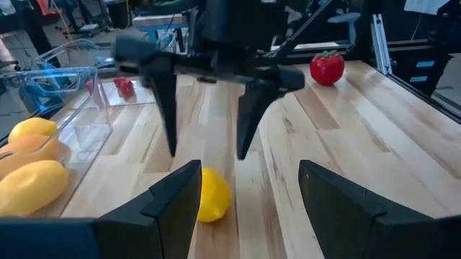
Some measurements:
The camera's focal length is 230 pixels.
Want the yellow lemon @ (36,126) closer to the image centre? Push it from which side, left or right? Left.
Which direction in the picture, right or left, would the yellow lemon travel if it were pushed directly toward the gripper? Right.
Suppose the wrist-camera picture is spun 180 degrees. Of the red tomato @ (327,64) or the yellow lemon, which ends up closer to the image's bottom? The red tomato.
